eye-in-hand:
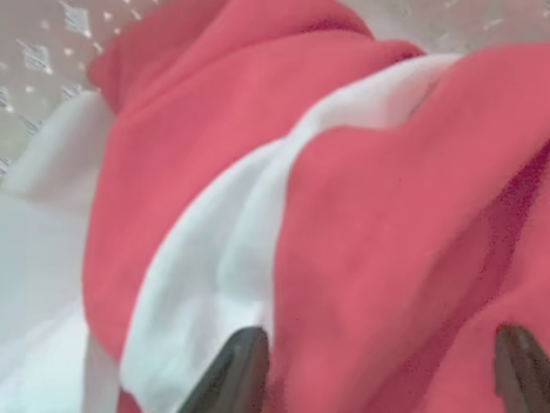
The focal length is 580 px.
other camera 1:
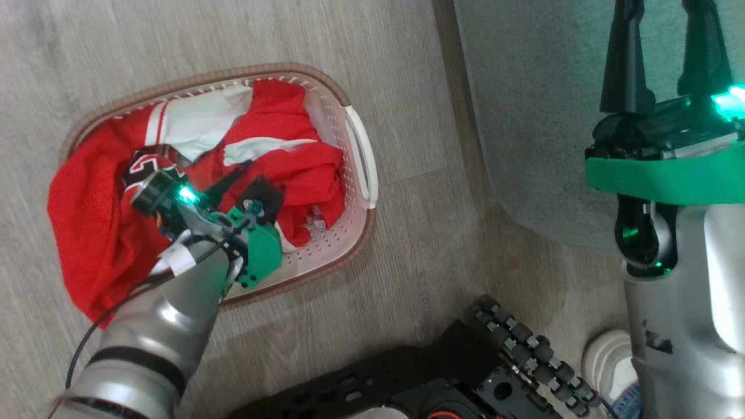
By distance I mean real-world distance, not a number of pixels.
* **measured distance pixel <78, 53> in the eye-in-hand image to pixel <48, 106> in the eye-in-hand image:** 1.5 cm.
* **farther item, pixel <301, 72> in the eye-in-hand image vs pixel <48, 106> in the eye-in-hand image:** Pixel <48, 106> in the eye-in-hand image.
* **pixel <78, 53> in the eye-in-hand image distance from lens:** 15.5 cm.
